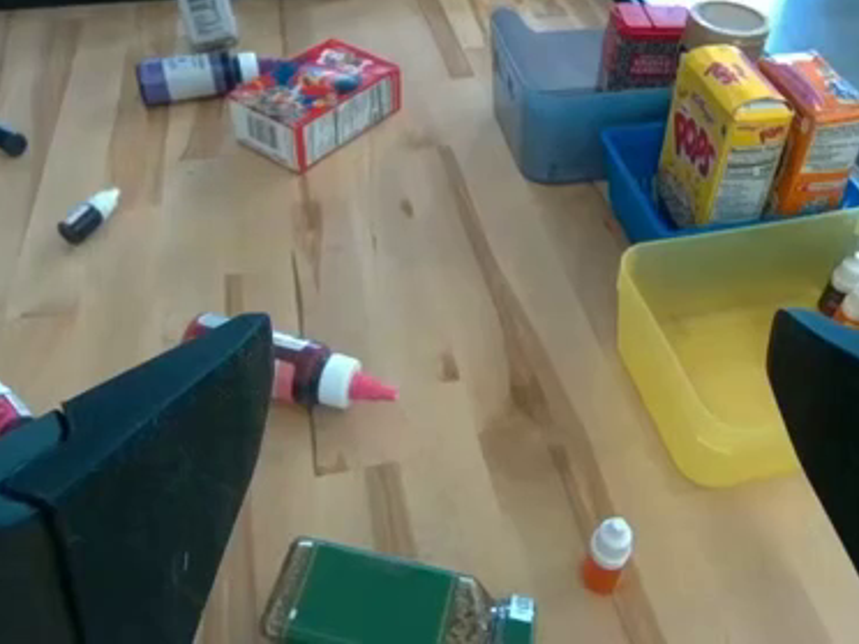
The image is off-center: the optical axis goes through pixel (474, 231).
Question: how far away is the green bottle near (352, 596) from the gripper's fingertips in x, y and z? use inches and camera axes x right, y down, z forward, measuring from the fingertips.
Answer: [-2.2, 5.1, 7.3]

